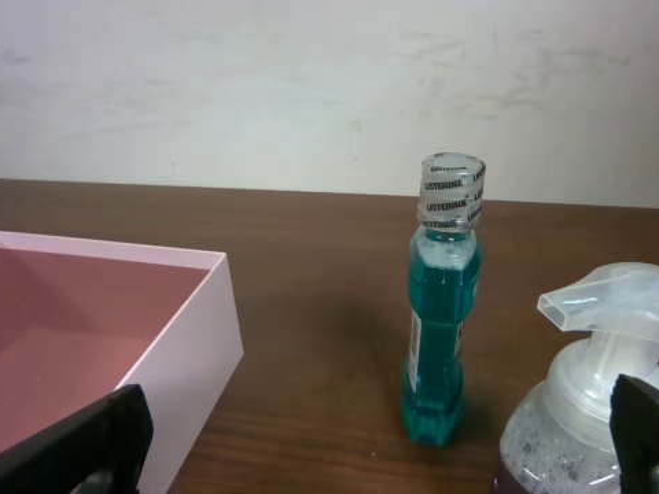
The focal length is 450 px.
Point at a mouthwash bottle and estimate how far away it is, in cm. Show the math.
Position in the image: (445, 316)
Edges: (410, 296), (474, 300)
Span in the image = √((474 - 410)² + (300 - 296)²) = 64 px
True span ≈ 3.3 cm
Distance = focal length · true span / span in the image = 450 · 3.3 / 64 = 23.2 cm
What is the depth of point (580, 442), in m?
0.158
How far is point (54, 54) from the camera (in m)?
0.575
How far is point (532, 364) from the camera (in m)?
0.344
